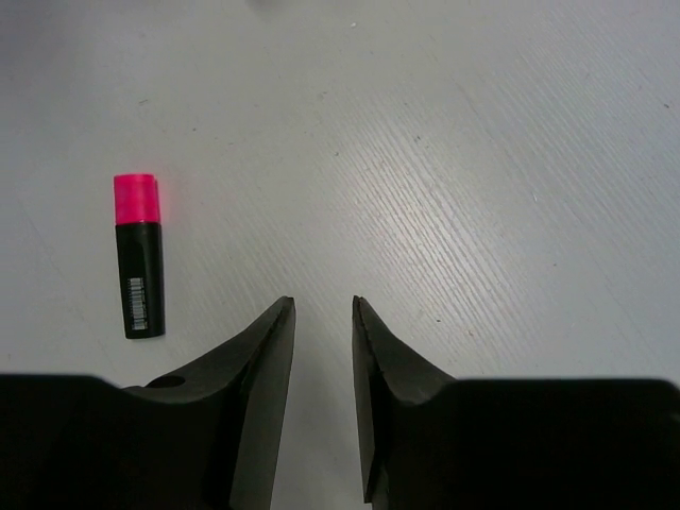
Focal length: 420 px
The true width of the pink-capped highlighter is 1.0 inches.
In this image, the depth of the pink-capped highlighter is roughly 10.3 inches.
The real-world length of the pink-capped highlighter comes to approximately 4.1 inches.
